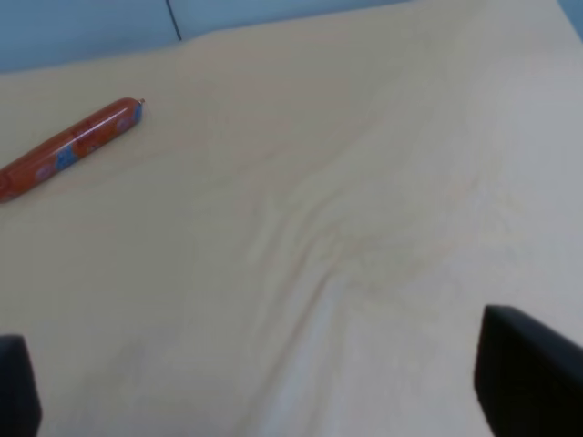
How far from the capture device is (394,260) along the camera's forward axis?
436mm

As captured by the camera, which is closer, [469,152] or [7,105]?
[469,152]

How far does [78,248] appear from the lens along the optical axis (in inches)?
19.00

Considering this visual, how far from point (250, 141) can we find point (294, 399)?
25.6 centimetres

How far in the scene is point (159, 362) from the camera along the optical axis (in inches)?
16.11

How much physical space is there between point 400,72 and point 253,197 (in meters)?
0.207

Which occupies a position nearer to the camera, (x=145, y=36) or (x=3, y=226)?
(x=3, y=226)

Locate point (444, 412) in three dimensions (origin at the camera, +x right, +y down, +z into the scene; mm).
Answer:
(95, 118, 364)

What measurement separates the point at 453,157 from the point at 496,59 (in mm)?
140

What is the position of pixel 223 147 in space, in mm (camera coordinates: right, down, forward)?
(-70, -79, 534)

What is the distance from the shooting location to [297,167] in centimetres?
50.7

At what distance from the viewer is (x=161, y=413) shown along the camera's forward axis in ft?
1.267

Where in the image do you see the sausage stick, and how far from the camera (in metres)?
(68, 148), 0.531 metres

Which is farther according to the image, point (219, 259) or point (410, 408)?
point (219, 259)

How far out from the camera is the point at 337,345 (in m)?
0.400

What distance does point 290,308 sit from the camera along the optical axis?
1.384 feet

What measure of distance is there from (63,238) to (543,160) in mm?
418

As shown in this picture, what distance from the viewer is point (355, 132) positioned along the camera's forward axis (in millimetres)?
525
